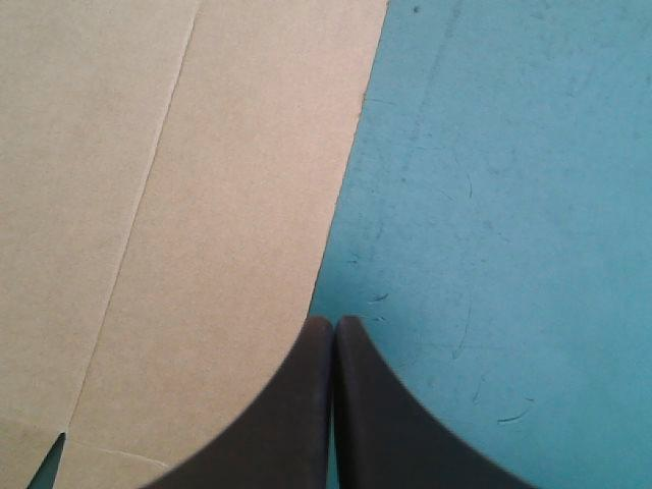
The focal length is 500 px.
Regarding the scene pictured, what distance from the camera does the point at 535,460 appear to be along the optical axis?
0.815 ft

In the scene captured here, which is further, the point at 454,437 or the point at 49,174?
the point at 49,174

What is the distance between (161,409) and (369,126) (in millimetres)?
177

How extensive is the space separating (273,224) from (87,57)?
0.430 feet

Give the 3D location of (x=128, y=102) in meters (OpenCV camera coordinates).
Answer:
(-0.102, -0.062, 0.264)

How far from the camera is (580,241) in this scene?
260mm

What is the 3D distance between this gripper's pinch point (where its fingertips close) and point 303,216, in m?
0.14

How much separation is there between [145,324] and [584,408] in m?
0.22

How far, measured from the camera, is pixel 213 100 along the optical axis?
0.27 m

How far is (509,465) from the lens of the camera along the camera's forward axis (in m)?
0.25

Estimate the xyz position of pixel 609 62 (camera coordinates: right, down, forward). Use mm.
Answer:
(151, -84, 270)

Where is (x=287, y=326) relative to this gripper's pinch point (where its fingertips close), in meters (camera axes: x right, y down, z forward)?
(-0.020, 0.021, 0.132)

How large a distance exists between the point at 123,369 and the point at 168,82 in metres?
0.15

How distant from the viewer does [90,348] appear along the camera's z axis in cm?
25.2

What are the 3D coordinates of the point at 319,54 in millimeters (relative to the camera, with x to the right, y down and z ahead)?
(-3, -89, 269)

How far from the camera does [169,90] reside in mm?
265

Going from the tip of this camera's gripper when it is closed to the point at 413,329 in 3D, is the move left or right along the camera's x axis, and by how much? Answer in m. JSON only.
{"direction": "right", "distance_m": 0.043}

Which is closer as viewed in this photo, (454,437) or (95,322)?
(454,437)

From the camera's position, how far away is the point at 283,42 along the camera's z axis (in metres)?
0.27

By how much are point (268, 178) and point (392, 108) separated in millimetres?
76

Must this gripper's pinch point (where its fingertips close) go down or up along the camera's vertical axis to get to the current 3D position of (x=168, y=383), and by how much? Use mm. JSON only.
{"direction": "down", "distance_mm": 48}

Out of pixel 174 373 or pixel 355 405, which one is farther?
pixel 174 373

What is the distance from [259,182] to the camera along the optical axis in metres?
0.26

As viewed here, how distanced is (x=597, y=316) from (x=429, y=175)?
4.32 inches

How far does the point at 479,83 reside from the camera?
0.27 meters
